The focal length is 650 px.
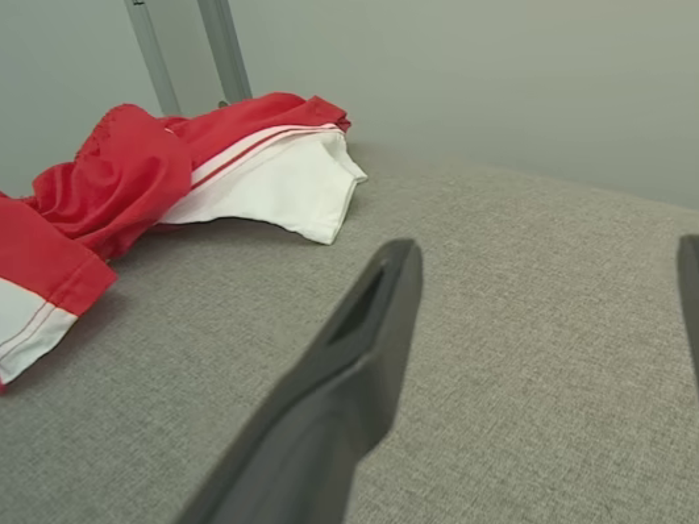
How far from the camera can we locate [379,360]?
0.290 ft

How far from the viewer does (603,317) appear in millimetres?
287

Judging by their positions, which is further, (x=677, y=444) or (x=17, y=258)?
(x=17, y=258)

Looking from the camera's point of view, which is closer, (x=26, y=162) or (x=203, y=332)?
(x=203, y=332)

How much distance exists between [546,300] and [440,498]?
11.6 cm

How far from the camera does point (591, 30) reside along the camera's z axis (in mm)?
603

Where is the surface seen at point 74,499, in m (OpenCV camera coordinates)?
(-0.098, 0.087, 0.279)

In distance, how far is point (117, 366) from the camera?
1.112 ft

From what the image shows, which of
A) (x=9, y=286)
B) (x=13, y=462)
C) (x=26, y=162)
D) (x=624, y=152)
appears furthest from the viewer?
(x=26, y=162)

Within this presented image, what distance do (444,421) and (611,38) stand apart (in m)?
0.491

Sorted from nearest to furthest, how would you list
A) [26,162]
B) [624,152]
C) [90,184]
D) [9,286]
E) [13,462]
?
[13,462] → [9,286] → [90,184] → [624,152] → [26,162]

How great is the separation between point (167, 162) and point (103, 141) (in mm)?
60

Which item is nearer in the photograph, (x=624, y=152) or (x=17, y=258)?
(x=17, y=258)

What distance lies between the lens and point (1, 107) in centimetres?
80.8

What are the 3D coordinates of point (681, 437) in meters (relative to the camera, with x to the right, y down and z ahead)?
(0.120, 0.066, 0.223)

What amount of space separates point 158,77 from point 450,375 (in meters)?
0.781

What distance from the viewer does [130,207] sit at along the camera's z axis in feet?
1.309

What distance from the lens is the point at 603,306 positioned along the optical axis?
0.296m

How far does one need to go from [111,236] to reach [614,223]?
28.6 centimetres

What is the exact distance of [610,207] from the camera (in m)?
0.385

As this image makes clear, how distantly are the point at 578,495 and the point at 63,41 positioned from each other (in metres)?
0.825

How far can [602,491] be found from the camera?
0.214m

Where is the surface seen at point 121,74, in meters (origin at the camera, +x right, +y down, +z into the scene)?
(-0.282, -0.240, 0.903)
